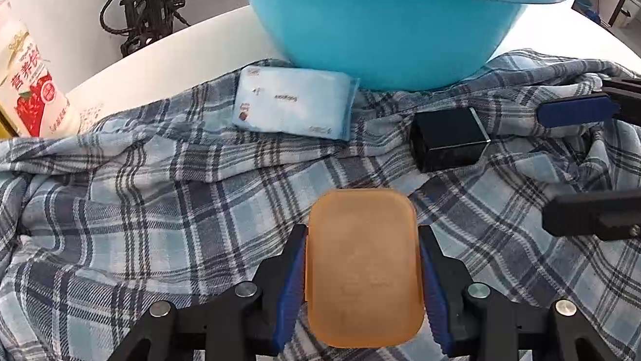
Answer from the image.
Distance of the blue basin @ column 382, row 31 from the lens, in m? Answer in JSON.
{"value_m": 0.159}

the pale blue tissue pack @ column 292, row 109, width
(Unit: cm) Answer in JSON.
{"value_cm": 4.2}

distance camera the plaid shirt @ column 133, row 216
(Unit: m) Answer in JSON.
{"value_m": 0.139}

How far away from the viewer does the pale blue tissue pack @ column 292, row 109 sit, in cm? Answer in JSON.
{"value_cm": 17.9}

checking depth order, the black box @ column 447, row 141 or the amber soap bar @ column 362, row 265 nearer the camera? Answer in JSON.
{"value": "amber soap bar"}

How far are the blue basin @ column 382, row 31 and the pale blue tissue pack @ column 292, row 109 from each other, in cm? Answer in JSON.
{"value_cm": 7.2}

